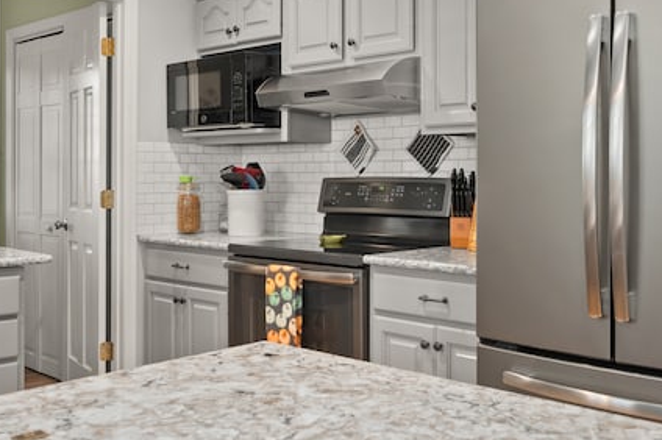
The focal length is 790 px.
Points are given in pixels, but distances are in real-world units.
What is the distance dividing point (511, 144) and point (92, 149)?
262 cm

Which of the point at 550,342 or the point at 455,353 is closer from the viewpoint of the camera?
the point at 550,342

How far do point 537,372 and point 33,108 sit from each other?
3.56m

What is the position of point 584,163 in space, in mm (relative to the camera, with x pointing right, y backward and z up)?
(680, -2124, 153)

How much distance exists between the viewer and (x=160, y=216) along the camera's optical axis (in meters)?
4.29

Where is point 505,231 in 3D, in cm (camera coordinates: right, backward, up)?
(52, -236, -3)

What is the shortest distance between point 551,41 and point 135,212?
2.60m

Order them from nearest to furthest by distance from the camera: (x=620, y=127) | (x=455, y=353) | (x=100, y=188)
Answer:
(x=620, y=127)
(x=455, y=353)
(x=100, y=188)

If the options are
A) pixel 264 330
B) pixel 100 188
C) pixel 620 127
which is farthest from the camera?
pixel 100 188

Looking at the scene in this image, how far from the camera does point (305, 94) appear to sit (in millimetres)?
3604

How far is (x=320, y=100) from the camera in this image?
11.7 feet

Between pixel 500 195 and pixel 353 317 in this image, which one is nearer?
pixel 500 195

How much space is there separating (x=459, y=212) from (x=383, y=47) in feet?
2.60

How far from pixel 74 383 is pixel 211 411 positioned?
0.99 feet

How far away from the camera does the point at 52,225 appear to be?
4.56 m

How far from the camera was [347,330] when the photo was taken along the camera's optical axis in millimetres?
3106

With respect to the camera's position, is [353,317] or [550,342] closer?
[550,342]

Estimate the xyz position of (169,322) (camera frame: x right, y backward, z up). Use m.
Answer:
(-0.82, -4.06, -0.52)

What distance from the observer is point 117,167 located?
4154 mm

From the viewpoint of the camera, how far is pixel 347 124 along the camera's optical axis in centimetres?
401

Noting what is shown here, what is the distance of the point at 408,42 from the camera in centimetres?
335

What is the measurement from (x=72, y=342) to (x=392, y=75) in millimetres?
2402

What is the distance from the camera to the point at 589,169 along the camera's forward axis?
2113 millimetres
